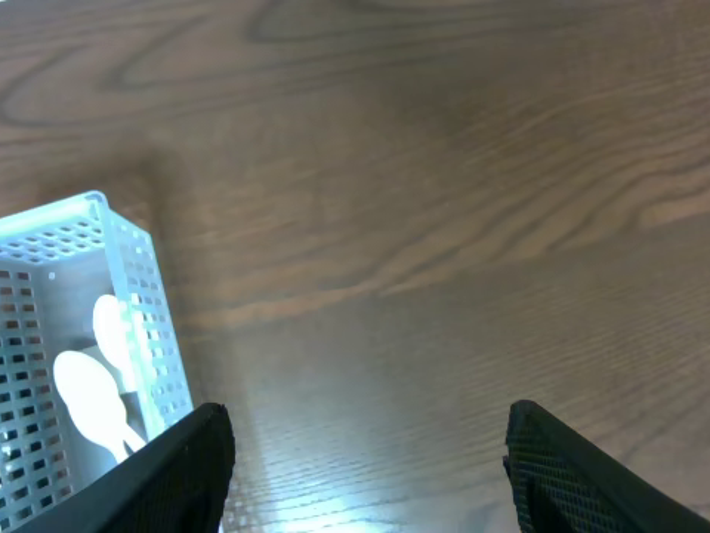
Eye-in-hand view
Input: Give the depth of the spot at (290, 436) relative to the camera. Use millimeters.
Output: 389 mm
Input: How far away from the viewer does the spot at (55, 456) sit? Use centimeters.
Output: 37.4 cm
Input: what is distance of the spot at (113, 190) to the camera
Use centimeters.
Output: 42.0 cm
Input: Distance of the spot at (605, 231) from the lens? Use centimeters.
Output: 39.8 cm
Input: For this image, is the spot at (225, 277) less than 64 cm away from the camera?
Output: Yes
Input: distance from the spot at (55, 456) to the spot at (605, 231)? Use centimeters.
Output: 47.8 cm
